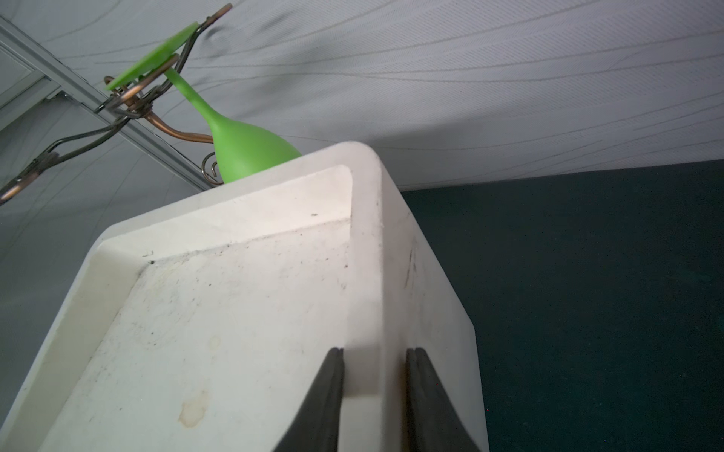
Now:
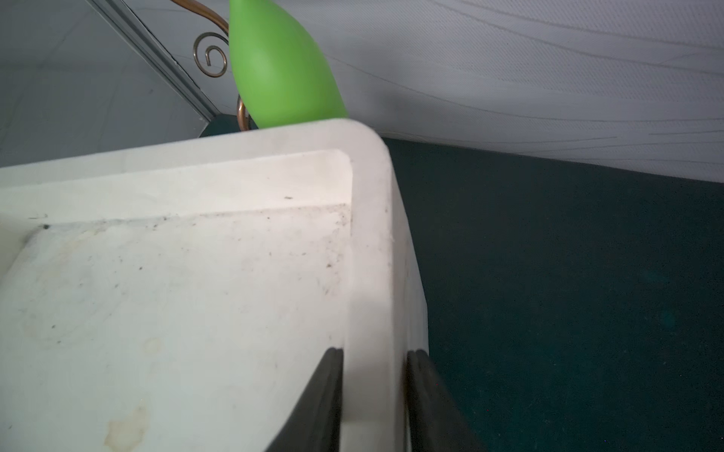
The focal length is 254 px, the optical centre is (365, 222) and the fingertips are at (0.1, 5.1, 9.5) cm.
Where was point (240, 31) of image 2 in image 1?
[222, 149]
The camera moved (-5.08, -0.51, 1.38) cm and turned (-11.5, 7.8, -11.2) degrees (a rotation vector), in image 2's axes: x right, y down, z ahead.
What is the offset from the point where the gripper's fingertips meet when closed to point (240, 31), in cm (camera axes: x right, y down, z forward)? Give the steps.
In image 1: (222, 149)
Lens distortion: small
Without the rotation = (222, 149) rotated by (11.5, -7.8, 11.2) degrees = (181, 43)
Parallax in x = 181 - 240 = -59 px
Pixels from centre = 181 - 365 = -184 px
Depth = (focal length * move right - pixels from centre * move ahead) / parallax = (254 * (-5.08) - (-184) * 1.38) / (-59) = (-1290.32 - (-253.92)) / (-59) = -1036.4 / (-59) = 17.6 cm
Right of the camera ≈ -8.8 cm
Down from the camera ≈ -12.4 cm
From the fingertips = (right, down, depth) - fingertips = (-8.8, -12.4, 17.6) - (0.1, 5.1, 9.5) = (-8.9, -17.5, 8.1) cm
Between the fingers? no
